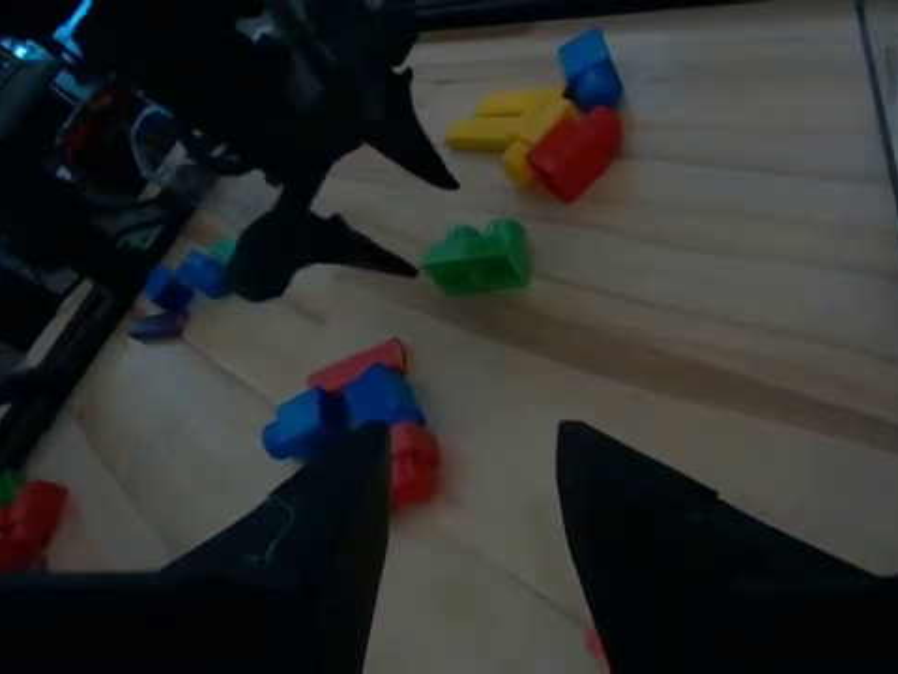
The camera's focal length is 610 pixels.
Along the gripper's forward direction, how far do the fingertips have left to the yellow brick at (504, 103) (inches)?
15.9 in
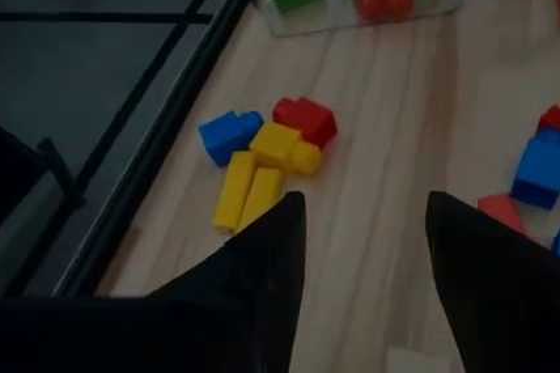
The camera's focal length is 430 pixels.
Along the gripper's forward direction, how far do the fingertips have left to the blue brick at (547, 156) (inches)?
7.6 in
